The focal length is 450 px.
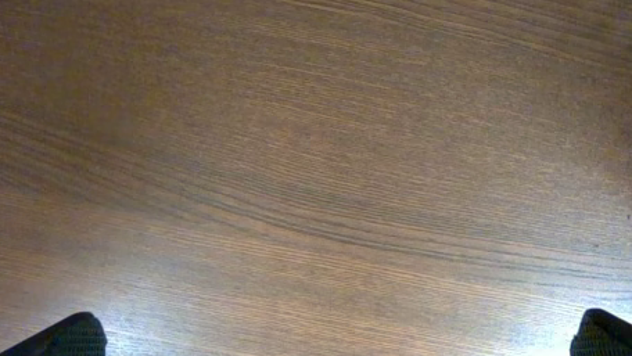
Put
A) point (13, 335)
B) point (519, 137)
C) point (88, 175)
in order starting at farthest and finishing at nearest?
point (13, 335)
point (88, 175)
point (519, 137)

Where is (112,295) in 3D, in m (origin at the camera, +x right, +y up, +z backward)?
(-0.157, -0.092, -0.364)

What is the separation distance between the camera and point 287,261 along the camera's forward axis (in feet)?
1.137

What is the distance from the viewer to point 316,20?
315 millimetres

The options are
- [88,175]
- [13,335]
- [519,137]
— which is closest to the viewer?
[519,137]

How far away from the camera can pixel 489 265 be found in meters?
0.333

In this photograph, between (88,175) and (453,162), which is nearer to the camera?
(453,162)

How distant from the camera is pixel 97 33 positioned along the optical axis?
0.331 metres

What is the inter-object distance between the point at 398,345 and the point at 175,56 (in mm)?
275

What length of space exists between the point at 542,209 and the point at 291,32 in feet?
0.737

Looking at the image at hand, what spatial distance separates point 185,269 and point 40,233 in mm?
113

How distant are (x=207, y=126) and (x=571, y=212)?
0.278 m

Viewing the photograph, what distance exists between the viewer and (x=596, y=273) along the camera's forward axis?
0.327 meters

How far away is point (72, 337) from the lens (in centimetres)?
7.9

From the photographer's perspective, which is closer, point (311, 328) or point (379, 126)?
point (379, 126)

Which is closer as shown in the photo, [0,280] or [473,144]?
[473,144]

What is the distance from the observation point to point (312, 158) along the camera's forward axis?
0.332 metres

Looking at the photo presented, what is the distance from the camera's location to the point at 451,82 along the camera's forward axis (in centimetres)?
31.4

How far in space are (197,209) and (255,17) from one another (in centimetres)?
14.6

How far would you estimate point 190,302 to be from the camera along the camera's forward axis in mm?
359

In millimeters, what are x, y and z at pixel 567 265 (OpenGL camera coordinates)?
(193, -67, -328)

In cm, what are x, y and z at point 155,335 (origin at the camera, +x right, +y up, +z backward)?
(-12.5, -12.5, -36.6)

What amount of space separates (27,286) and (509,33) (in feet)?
1.344
